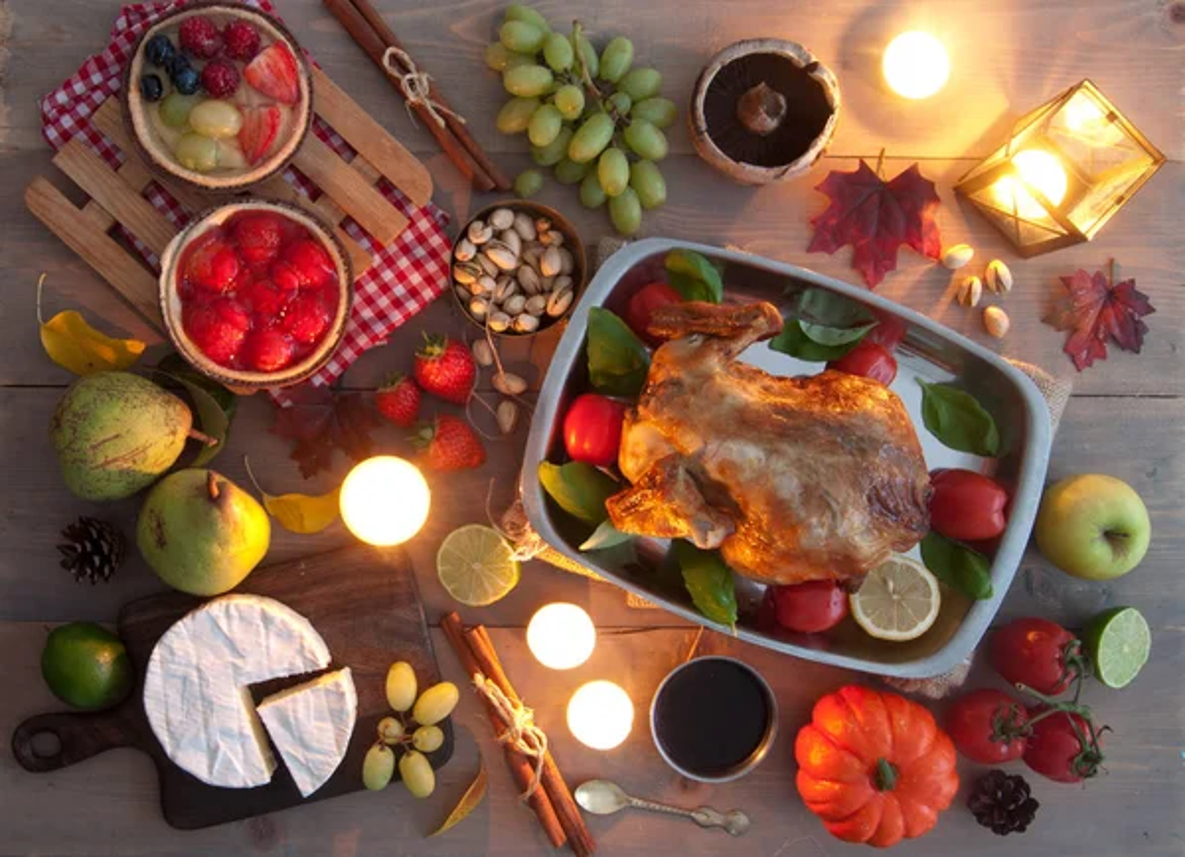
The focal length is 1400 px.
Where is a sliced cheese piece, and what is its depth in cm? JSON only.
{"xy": [220, 684], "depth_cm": 81.0}
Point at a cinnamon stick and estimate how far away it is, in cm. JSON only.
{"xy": [512, 757], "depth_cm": 83.6}
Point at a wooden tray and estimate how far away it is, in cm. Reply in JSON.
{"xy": [344, 621], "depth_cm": 83.2}
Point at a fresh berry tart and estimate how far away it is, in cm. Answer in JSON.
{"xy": [255, 295], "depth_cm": 76.7}
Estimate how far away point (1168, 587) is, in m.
0.876
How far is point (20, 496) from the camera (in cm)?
83.1
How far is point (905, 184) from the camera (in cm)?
83.9
